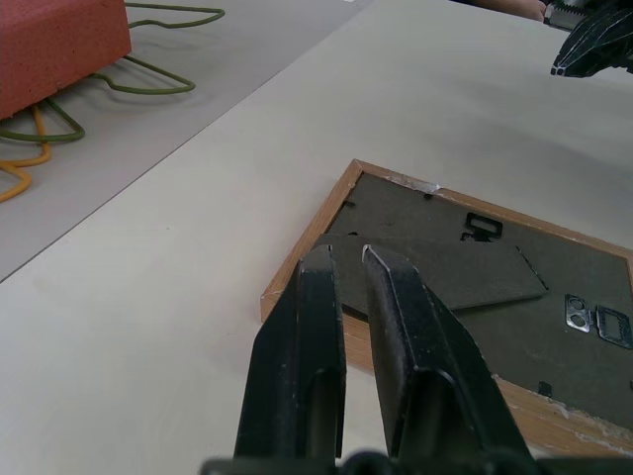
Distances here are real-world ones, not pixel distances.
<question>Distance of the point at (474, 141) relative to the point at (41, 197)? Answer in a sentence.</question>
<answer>The Euclidean distance from the point at (41, 197) to the point at (474, 141) measures 297 millimetres.</answer>
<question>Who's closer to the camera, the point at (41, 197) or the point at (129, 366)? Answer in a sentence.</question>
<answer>In the depth comparison of the point at (41, 197) and the point at (129, 366), the closer one is the point at (129, 366).</answer>
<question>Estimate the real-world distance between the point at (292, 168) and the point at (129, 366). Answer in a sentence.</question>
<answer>A string stretched from the point at (292, 168) to the point at (129, 366) would measure 152 millimetres.</answer>
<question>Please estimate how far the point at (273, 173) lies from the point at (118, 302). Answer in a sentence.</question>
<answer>The distance of the point at (273, 173) from the point at (118, 302) is about 121 millimetres.</answer>
